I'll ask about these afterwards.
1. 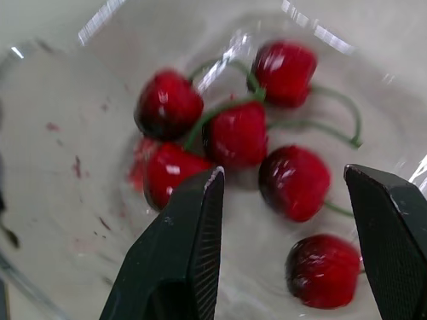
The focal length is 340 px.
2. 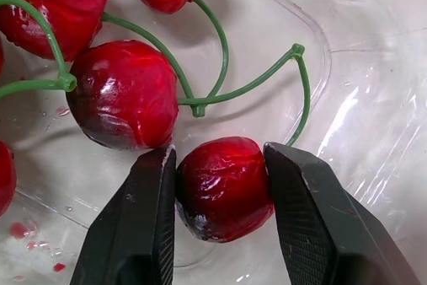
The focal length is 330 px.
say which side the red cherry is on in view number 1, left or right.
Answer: right
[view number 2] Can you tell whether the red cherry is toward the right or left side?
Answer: left
